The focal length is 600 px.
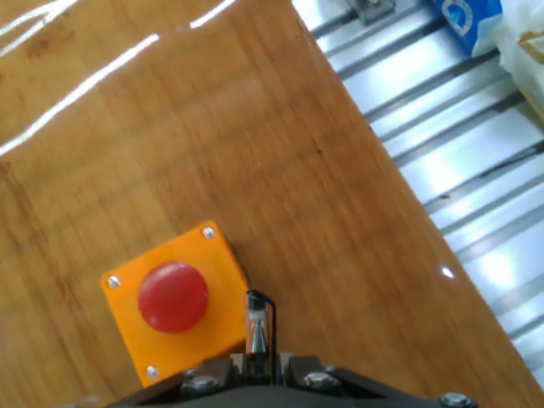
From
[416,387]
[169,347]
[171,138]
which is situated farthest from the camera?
[171,138]

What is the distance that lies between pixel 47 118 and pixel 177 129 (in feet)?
0.33

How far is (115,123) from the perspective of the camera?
1.504 ft

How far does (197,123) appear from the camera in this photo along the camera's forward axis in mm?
453

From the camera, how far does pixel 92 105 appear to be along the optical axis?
18.25 inches

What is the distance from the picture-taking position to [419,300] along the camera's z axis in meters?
0.41

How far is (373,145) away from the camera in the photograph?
0.44 meters

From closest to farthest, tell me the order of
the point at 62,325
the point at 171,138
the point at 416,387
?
the point at 416,387 → the point at 62,325 → the point at 171,138

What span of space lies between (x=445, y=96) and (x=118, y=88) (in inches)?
9.75

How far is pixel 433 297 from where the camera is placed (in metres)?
0.41

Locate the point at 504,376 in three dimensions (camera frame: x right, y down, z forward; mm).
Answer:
(150, 111, 392)

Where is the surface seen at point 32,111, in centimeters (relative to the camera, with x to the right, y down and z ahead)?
(-18.4, -7.1, 46.6)

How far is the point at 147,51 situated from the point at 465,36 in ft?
0.79

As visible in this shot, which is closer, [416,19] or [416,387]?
[416,387]

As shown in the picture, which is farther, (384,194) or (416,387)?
(384,194)

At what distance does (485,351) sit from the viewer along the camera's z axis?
1.300 ft

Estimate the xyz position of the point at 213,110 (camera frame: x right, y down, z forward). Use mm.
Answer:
(-44, -71, 455)

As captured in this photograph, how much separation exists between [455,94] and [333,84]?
0.294 feet

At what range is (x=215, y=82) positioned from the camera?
460 millimetres

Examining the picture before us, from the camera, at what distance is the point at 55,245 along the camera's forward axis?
0.44m

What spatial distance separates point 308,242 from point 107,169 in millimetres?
159

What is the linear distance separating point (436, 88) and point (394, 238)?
0.12m

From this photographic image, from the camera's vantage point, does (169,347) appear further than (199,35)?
No
